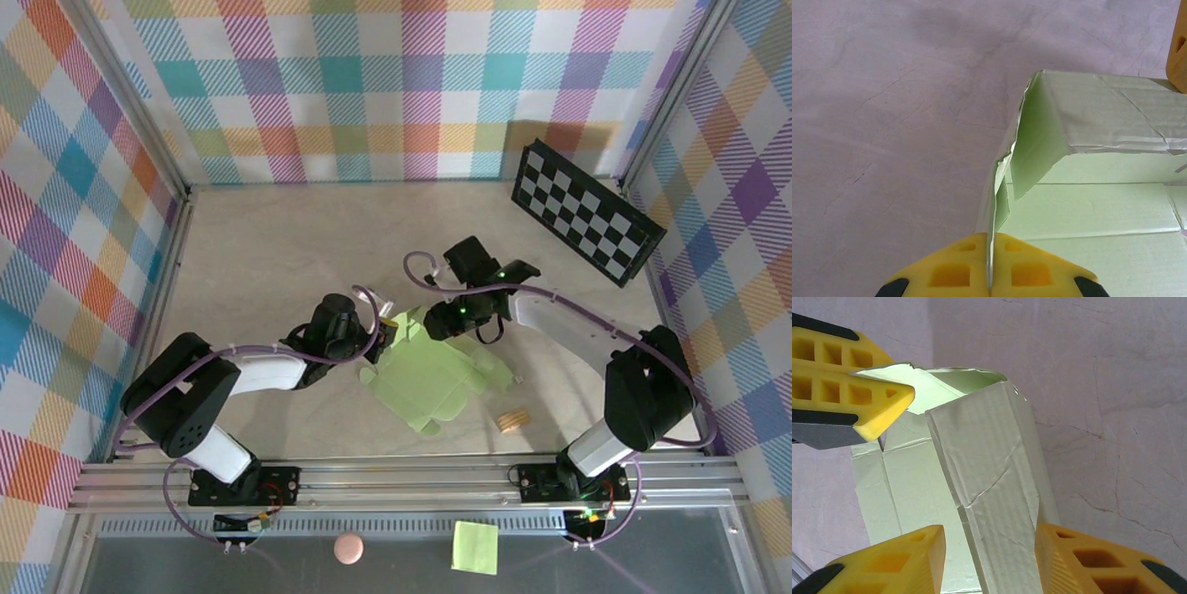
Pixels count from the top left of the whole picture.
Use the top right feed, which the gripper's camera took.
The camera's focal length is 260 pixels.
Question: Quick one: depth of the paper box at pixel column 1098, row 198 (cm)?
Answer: around 18.2 centimetres

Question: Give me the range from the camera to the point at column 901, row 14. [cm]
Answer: around 26.0 centimetres

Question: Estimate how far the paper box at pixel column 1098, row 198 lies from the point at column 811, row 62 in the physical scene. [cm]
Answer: around 24.1 centimetres

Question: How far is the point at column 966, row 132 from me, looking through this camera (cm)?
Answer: around 19.9 centimetres

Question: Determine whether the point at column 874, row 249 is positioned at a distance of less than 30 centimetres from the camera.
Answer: yes

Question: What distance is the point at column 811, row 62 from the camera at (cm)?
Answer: around 20.4 centimetres

